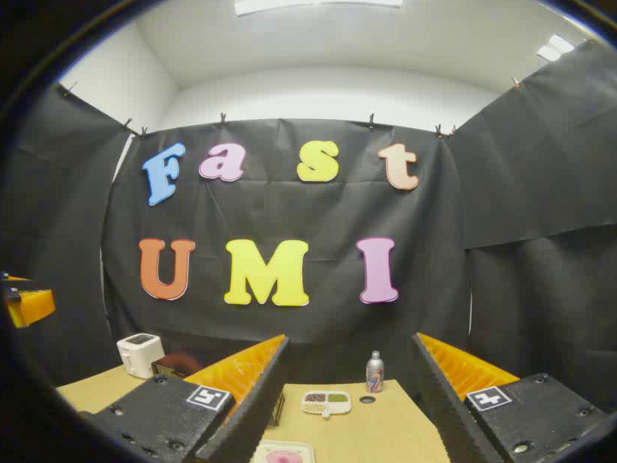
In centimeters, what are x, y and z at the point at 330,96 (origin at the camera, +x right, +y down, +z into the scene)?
(10.3, -101.9, 135.2)

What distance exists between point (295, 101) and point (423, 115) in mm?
827

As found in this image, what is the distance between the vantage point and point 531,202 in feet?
1.751

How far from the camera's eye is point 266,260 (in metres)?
0.966

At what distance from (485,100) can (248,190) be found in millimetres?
2125

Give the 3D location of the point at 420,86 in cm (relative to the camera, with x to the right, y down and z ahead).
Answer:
(80.7, -132.9, 140.6)

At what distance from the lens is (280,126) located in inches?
44.03

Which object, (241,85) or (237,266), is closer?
(237,266)

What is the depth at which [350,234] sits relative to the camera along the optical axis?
968mm

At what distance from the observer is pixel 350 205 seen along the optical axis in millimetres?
998

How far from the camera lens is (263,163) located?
107.0 centimetres

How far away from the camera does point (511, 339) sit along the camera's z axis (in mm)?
531

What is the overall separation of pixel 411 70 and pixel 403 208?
170.0cm

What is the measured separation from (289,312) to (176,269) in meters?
0.541

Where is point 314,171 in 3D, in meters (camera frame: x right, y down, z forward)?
(0.020, -0.306, 1.050)

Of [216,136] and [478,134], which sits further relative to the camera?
[216,136]

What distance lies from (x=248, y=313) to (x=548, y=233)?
115.6 cm

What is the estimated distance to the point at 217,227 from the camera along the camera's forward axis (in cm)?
100.2

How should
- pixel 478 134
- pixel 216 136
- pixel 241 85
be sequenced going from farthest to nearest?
1. pixel 241 85
2. pixel 216 136
3. pixel 478 134

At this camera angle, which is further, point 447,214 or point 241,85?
point 241,85

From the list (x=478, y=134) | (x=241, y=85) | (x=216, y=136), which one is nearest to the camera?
(x=478, y=134)

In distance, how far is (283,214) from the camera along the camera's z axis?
3.306ft

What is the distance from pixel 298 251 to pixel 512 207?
34.03 inches
